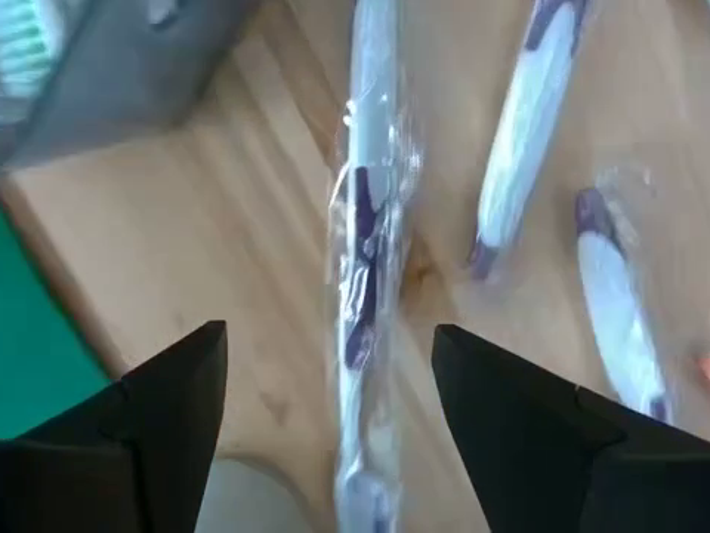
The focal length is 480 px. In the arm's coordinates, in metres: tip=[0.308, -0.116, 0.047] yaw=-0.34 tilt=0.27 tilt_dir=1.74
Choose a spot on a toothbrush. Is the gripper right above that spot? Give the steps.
Toothbrush: at (550, 42)
Spot straight below the gripper: (340, 317)
Error right in the image ≈ 0.053 m
Error up in the image ≈ 0.075 m
Image right, in the arm's axes = (cos(yaw), sin(yaw)) = (cos(-0.34), sin(-0.34)) = (0.943, -0.333)
Image up, in the arm's axes = (-sin(yaw), cos(yaw)) = (0.333, 0.943)
Move = error right × image right + error up × image up = 0.053 × (0.943, -0.333) + 0.075 × (0.333, 0.943) = (0.075, 0.053) m
Goal = tip + move = (0.308, -0.116) + (0.075, 0.053) = (0.383, -0.063) m
Length of the move = √(0.075² + 0.053²) = 0.092 m
Lined up (within 0.02 m)? 0.092 ≥ 0.02, so no
